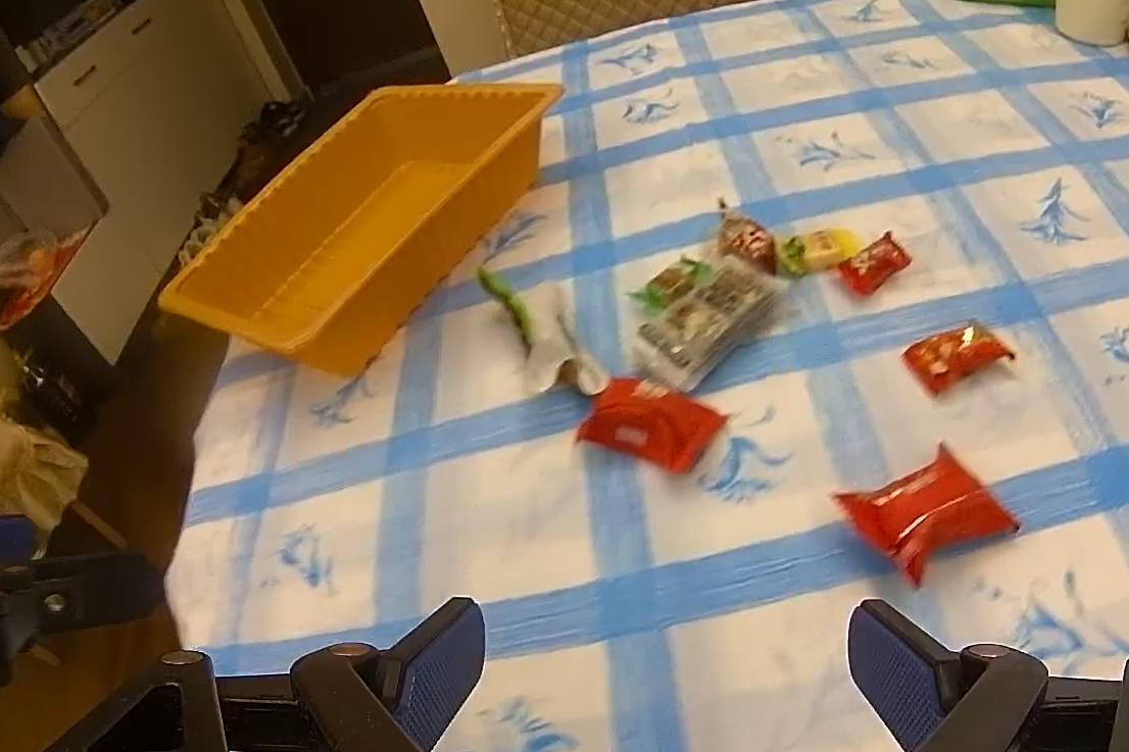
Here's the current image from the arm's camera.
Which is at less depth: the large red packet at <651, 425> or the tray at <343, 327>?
I'd say the large red packet.

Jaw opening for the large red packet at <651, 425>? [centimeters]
My estimate is 3.6 centimetres.

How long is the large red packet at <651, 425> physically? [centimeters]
close to 5.9 centimetres

